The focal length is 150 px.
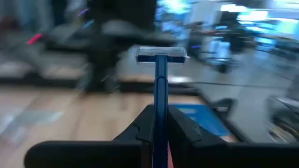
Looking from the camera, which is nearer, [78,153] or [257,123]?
[78,153]

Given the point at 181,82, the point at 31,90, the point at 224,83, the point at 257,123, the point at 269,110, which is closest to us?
the point at 31,90

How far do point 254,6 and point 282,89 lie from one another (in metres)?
2.230

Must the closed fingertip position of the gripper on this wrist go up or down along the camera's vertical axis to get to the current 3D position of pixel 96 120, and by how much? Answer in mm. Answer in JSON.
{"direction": "down", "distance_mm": 68}

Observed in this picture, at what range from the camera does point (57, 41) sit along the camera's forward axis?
726 mm

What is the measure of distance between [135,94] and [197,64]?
399.9cm

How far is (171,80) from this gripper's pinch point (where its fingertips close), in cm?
54.5

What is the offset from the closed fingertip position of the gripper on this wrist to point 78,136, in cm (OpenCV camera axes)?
(-15.9, 9.1, 21.1)

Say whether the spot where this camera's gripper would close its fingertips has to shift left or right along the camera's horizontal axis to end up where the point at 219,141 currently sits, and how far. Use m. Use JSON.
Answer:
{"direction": "right", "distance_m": 0.017}

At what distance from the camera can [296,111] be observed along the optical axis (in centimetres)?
217.0

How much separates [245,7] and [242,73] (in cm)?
172.4

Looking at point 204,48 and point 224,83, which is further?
point 204,48

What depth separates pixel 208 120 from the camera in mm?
374

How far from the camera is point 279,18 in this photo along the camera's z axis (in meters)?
3.858

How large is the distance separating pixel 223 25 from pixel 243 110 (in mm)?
2811

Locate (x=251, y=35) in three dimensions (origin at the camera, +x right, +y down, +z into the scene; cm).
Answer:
(281.9, -136.1, 409.8)

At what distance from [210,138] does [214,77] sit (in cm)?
367.0

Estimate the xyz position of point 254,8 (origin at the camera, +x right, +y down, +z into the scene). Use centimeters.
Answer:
(277.2, -199.9, 392.1)

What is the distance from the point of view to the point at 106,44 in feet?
1.457

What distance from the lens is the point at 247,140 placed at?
1.187 feet

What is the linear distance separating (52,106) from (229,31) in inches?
187.72

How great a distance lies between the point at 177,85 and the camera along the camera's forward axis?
60.5 cm

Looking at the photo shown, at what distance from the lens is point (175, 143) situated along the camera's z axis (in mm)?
81

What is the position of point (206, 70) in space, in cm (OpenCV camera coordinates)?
(145.2, -34.6, 376.1)

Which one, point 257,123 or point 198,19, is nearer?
point 257,123

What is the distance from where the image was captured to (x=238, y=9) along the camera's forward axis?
3944 millimetres

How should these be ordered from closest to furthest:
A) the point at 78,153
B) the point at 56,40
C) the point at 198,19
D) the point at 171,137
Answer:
the point at 78,153 → the point at 171,137 → the point at 56,40 → the point at 198,19
